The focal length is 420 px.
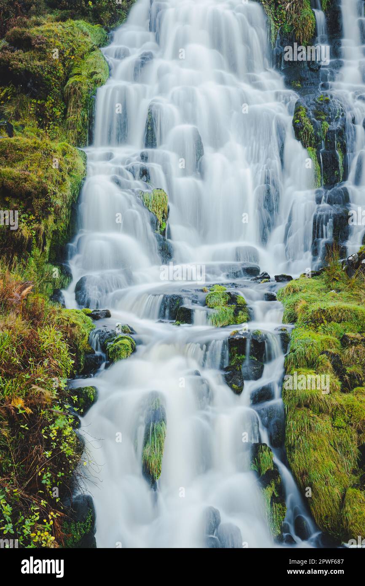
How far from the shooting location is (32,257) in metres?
9.00

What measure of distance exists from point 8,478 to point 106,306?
5.42 meters

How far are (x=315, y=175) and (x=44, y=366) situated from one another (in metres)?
11.2

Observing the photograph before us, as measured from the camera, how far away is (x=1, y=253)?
8.38 meters

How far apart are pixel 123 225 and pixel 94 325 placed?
4.36m

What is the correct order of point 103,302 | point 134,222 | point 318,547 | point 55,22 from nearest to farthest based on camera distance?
point 318,547, point 103,302, point 134,222, point 55,22

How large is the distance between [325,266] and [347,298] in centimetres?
248

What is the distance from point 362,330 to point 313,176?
26.1 feet

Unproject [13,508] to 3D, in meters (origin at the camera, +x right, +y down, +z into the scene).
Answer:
(-1.72, 2.19, 4.25)

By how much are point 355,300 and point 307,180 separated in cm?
682

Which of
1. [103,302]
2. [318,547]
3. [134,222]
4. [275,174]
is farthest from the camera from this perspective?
[275,174]

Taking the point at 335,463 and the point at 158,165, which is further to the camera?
the point at 158,165

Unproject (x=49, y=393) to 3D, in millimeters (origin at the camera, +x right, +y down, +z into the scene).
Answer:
(-1575, 1195, 4957)

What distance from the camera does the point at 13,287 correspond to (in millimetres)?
6246

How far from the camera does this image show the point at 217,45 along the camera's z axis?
59.1 feet

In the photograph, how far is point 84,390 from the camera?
634 centimetres

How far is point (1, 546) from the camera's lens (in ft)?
13.0

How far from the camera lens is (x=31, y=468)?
4605 millimetres

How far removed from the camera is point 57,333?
20.9 ft

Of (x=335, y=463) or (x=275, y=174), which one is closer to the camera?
(x=335, y=463)

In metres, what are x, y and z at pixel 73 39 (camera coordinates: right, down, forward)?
(-4.22, -9.83, 16.17)

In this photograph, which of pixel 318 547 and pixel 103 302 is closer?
pixel 318 547

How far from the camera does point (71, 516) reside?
478cm
